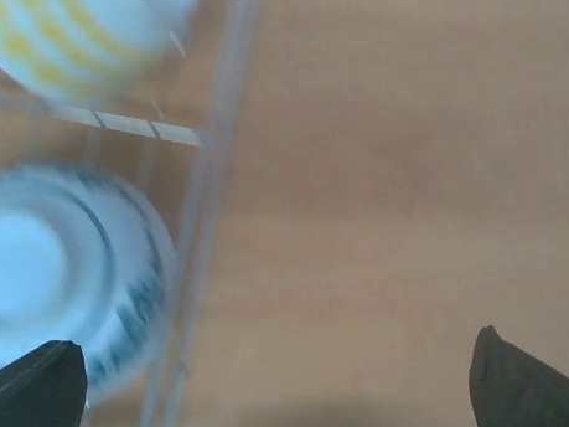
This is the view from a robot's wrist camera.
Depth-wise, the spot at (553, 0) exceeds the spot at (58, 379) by 25.7 cm.
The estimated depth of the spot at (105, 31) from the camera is 19.5 cm.
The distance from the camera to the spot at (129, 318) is 20.4 cm.
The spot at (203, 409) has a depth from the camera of 25.7 cm.
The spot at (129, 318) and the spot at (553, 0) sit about 35.0 cm from each other.
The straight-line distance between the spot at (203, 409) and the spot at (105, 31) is 18.9 cm.
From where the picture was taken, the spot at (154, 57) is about 22.2 cm away.
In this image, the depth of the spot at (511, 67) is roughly 32.5 cm.
